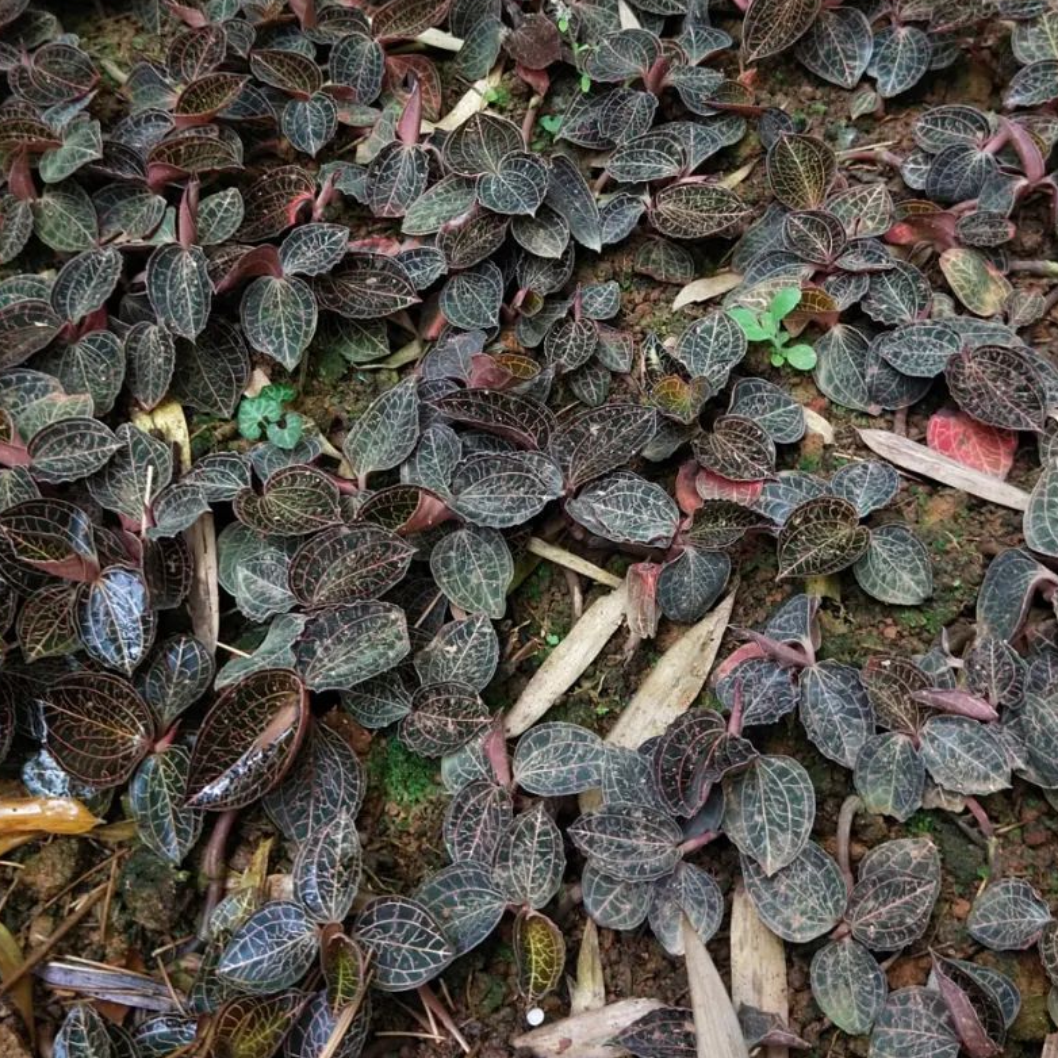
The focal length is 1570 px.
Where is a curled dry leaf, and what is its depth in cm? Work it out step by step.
Location: (943, 470)
Edge pixels: (859, 433), (1024, 505)
Size in the image = √((1024 - 859)² + (505 - 433)²) = 180 px
Actual size ≈ 6.1 cm
Depth = focal length × actual size / size in the image = 1570 × 6.1 / 180 = 53.2 cm
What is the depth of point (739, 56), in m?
0.621
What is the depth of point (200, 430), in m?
0.547
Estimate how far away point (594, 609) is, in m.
0.511
